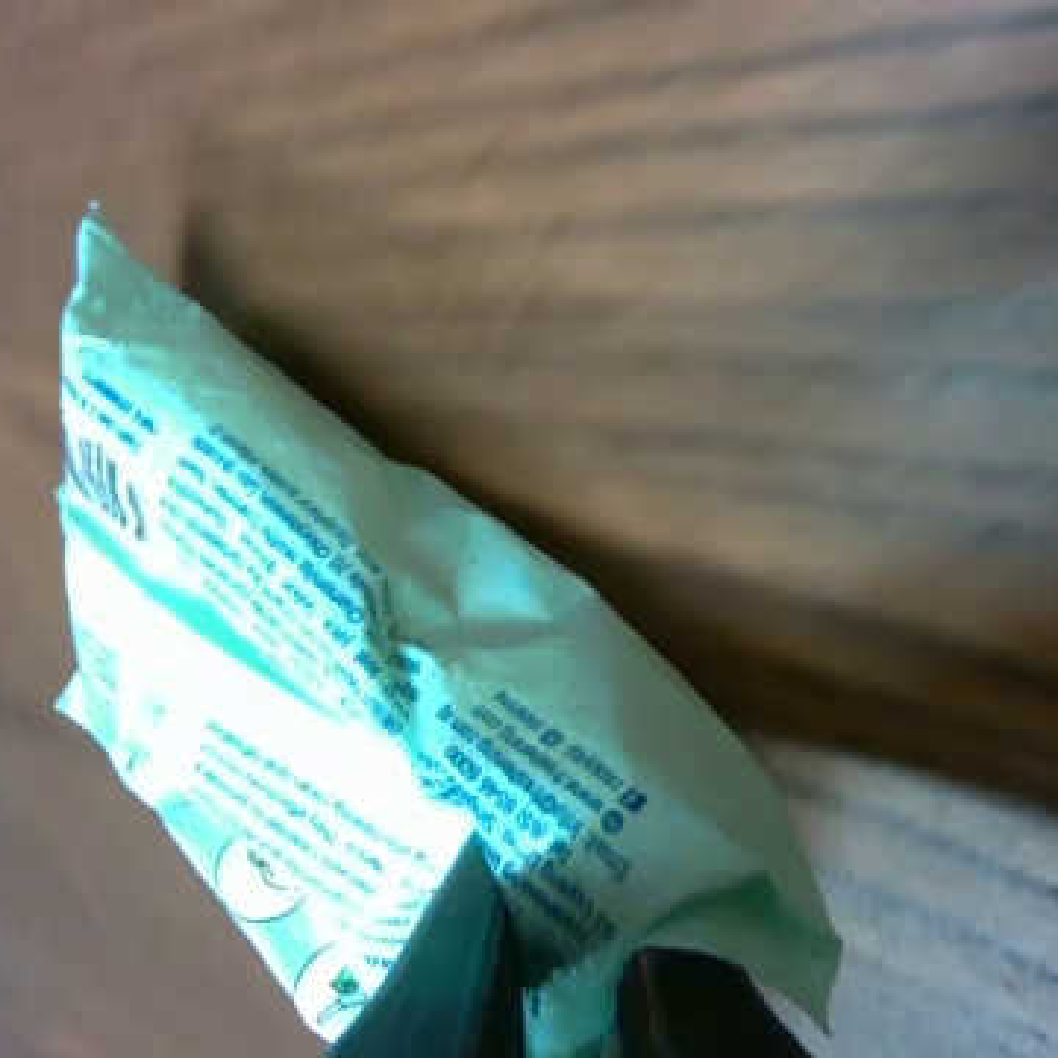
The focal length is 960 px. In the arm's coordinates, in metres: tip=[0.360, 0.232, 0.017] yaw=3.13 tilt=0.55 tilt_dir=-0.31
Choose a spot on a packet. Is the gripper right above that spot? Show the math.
Packet: at (362, 692)
Where the gripper would land: (676, 759)
Error right in the image ≈ -0.019 m
Error up in the image ≈ 0.018 m
Image right, in the arm's axes = (cos(yaw), sin(yaw)) = (cos(3.13), sin(3.13)) = (-1.000, 0.012)
Image up, in the arm's axes = (-sin(yaw), cos(yaw)) = (-0.012, -1.000)
Move = error right · image right + error up · image up = -0.019 · (-1.000, 0.012) + 0.018 · (-0.012, -1.000) = (0.019, -0.018) m
New position = tip + move = (0.360, 0.232) + (0.019, -0.018) = (0.379, 0.214) m
Length of the move = √(0.019² + (-0.018)²) = 0.026 m
Lined up (within 0.02 m)? 0.026 ≥ 0.02, so no
